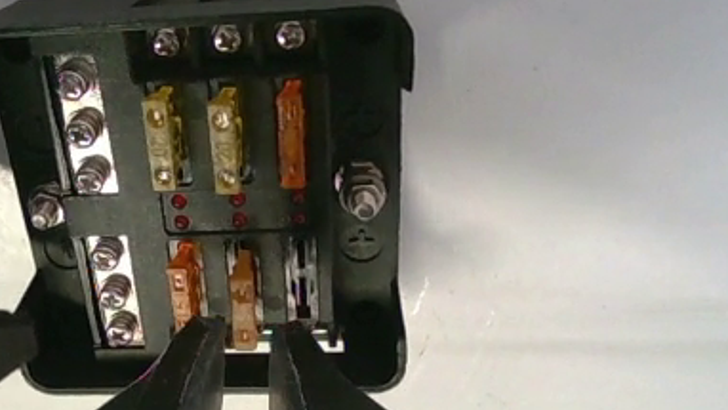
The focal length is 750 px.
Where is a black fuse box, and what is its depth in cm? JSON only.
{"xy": [204, 138], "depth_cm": 15.5}
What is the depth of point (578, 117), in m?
0.170
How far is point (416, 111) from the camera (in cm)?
17.2
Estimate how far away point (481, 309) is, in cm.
19.6
